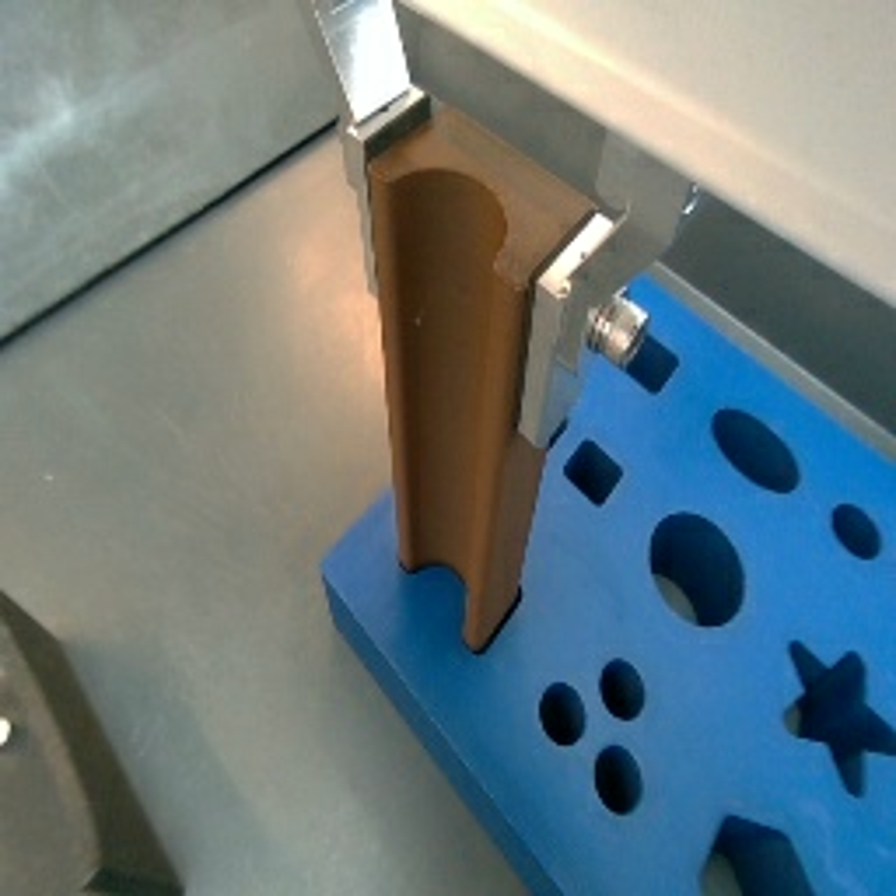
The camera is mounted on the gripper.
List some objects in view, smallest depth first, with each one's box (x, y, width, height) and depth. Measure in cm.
1. dark grey metal part: [0, 595, 182, 301]; 18.7 cm
2. blue shape sorter board: [322, 276, 574, 620]; 22.5 cm
3. dark grey metal part: [0, 0, 336, 336]; 39.1 cm

